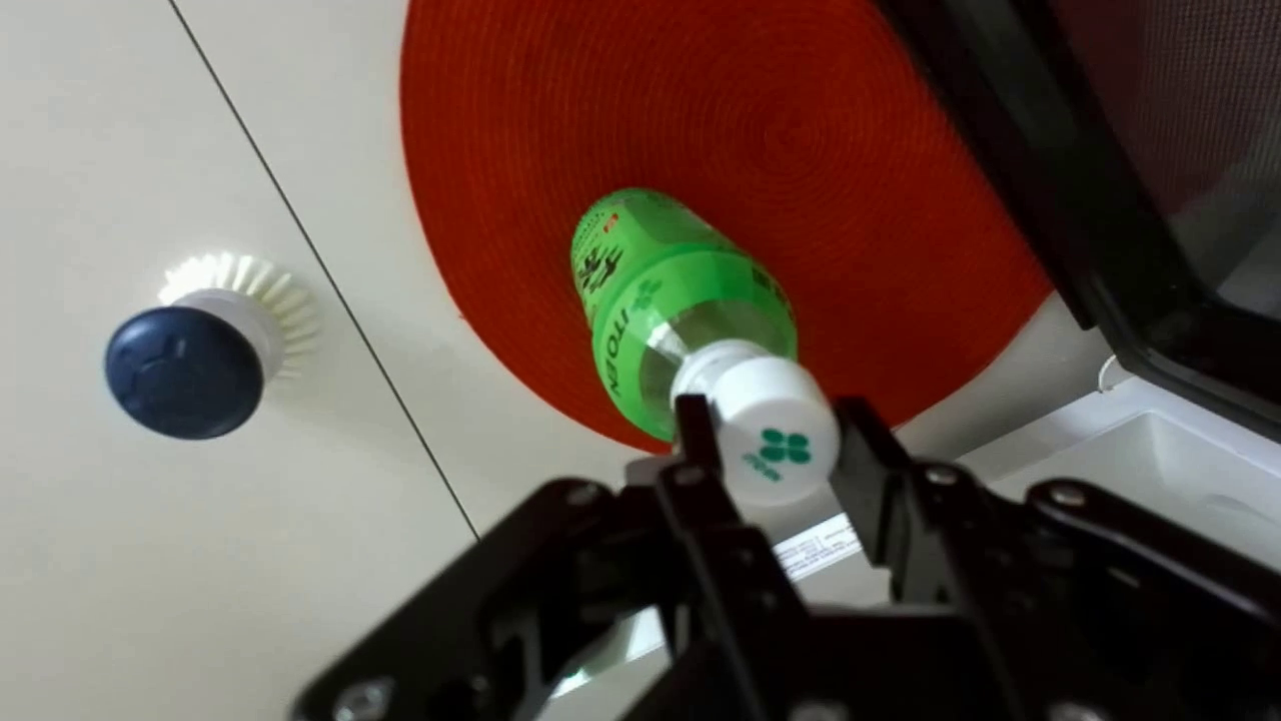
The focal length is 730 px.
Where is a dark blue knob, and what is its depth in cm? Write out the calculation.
Position in the image: (184, 369)
Edge pixels: (160, 431), (208, 312)
Size in pixels = √((208 − 160)² + (431 − 312)²) = 128 px
Physical size ≈ 5.4 cm
Depth = focal length × physical size ÷ size in pixels = 730 × 5.4 ÷ 128 = 30.8 cm
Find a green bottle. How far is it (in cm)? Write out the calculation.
Position in the image: (687, 308)
Edge pixels: (605, 385), (790, 311)
Size in pixels = √((790 − 605)² + (385 − 311)²) = 199 px
Physical size ≈ 6.1 cm
Depth = focal length × physical size ÷ size in pixels = 730 × 6.1 ÷ 199 = 22.4 cm
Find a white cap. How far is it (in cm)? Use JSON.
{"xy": [772, 409], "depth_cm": 16.2}
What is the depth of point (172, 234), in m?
0.343
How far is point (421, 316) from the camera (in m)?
0.374
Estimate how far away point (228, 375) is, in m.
0.295
